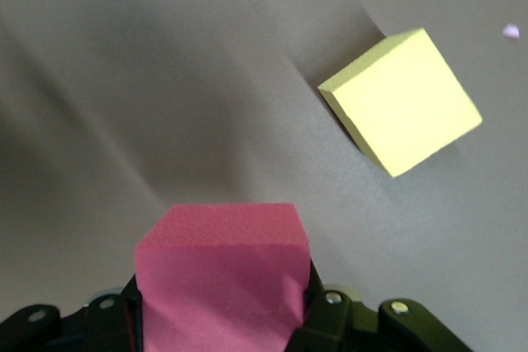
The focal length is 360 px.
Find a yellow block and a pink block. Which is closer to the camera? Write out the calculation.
Yellow block: at (398, 98), depth ≈ 19.5 cm
Pink block: at (223, 269), depth ≈ 11.5 cm
Compare the depths: 11.5 < 19.5
Closer to the camera: pink block
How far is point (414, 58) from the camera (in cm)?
19.1
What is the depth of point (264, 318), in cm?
11.5
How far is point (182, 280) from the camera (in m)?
0.12
